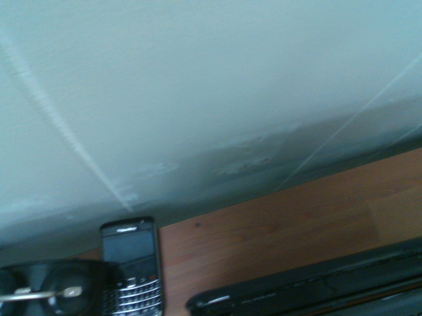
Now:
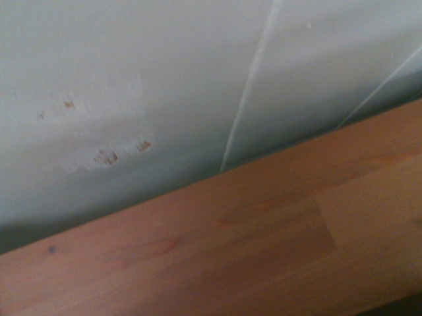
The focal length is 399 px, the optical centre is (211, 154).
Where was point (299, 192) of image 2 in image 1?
[359, 200]
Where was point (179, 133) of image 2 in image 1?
[287, 154]
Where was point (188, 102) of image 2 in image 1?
[307, 137]
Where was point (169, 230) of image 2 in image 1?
[272, 218]
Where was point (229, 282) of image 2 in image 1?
[311, 256]
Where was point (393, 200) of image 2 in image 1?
[420, 210]
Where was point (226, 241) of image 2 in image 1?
[309, 229]
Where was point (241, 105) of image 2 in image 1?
[330, 139]
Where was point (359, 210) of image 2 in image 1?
[398, 215]
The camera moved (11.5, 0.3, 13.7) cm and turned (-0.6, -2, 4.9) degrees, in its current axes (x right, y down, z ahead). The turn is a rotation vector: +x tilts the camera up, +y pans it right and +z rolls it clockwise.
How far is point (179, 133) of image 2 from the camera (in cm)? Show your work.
Match in image 1: (287, 154)
Lens distortion: small
Without the rotation = (287, 154) rotated by (0.6, 2, -4.9) degrees = (301, 143)
Parallax in x = 301 − 179 = 122 px
Pixels from centre = 301 − 211 = 90 px
Depth = (focal length × move right − pixels from centre × move ahead) ÷ parallax = (399 × 11.5 − 90 × 13.7) ÷ 122 = (4588.5 − 1233) ÷ 122 = 3355.5 ÷ 122 = 27.5 cm
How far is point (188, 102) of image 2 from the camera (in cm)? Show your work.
Match in image 1: (307, 137)
Lens distortion: small
Without the rotation = (307, 137) rotated by (0.6, 2, -4.9) degrees = (320, 124)
Parallax in x = 320 − 188 = 132 px
Pixels from centre = 320 − 211 = 109 px
Depth = (focal length × move right − pixels from centre × move ahead) ÷ parallax = (399 × 11.5 − 109 × 13.7) ÷ 132 = (4588.5 − 1493.3) ÷ 132 = 3095.2 ÷ 132 = 23.4 cm
